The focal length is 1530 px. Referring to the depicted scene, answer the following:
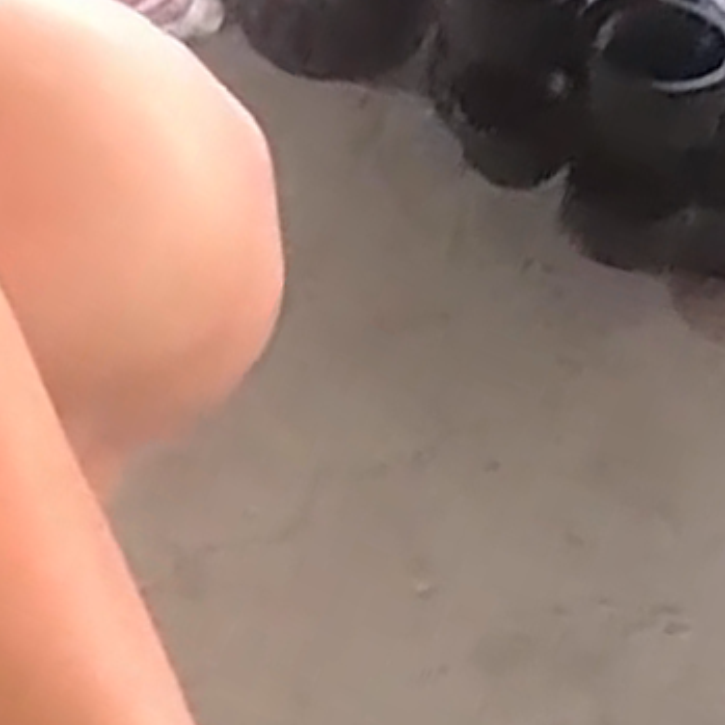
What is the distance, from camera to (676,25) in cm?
81.9

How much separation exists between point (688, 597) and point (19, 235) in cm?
53.5

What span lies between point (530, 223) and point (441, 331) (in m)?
0.089

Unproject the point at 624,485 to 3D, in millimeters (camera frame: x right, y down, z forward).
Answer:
(144, 67, 832)

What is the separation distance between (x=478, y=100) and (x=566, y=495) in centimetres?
23.9

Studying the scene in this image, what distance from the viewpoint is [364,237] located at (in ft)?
3.124

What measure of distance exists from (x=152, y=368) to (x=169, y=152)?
0.167ft

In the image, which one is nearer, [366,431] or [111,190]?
[111,190]

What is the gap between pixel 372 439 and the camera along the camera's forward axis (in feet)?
2.798

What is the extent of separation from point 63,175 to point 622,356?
57.5cm

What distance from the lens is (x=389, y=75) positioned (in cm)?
103.1

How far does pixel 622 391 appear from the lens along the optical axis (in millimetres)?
870

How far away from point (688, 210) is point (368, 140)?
21.7 cm

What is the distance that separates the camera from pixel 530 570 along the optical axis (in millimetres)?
808

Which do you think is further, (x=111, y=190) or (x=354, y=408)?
(x=354, y=408)

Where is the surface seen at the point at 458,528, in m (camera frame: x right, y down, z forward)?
(0.052, 0.090, 0.822)

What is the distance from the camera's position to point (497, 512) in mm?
827

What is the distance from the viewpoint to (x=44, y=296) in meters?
0.351

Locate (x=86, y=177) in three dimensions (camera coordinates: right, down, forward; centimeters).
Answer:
(-6.3, -4.2, 35.2)

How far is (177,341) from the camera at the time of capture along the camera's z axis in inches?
14.04
